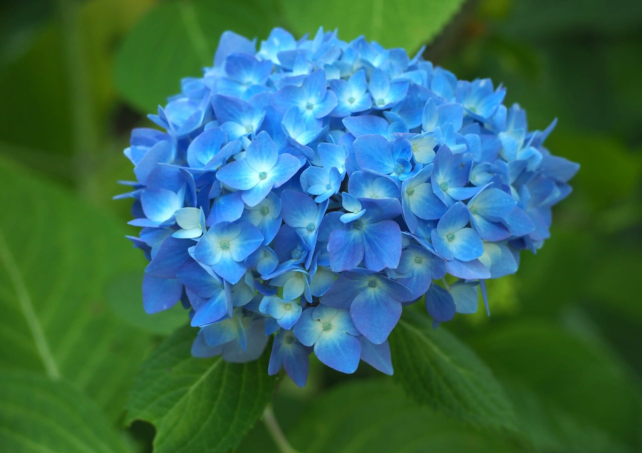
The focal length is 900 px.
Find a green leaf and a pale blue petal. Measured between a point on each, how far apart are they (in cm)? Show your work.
Green leaf: pixel (447, 374), depth: about 35.4 cm
Pale blue petal: pixel (382, 245), depth: about 28.4 cm
Difference in the image plane: about 6.1 cm
Depth difference = 35.4 - 28.4 = 7.0 cm
Distance = sqrt(difference in the image plane^2 + depth difference^2) = sqrt(6.1^2 + 7.0^2) = 9.3 cm
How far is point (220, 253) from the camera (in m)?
0.289
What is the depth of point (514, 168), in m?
0.318
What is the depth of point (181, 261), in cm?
30.0
